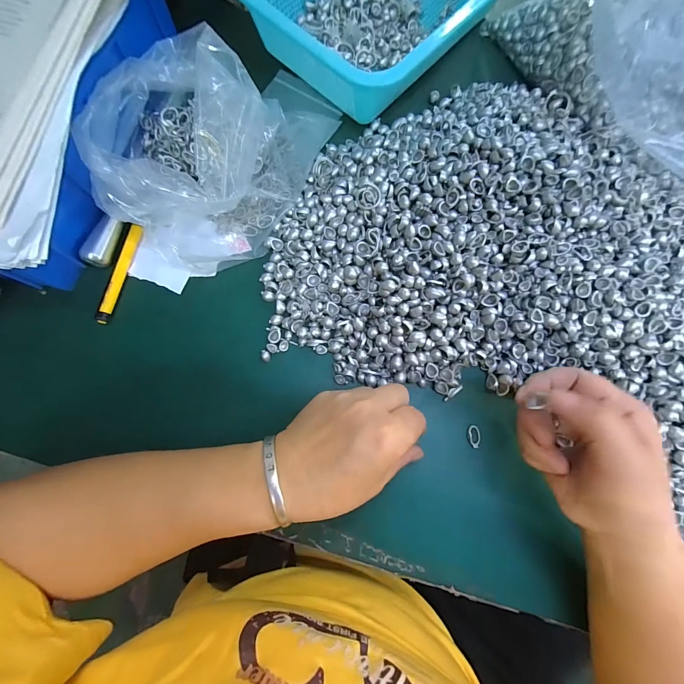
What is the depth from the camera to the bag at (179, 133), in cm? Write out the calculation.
Opposite edges: (104, 77), (260, 250)
Real span parallel to the image plane ≈ 18.7 cm
Span in the image = √((260 − 104)² + (250 − 77)²) = 233 px
Focal length ≈ 340 px
Distance from the camera = focal length × real span / span in the image = 340 × 18.7 / 233 = 27.3 cm
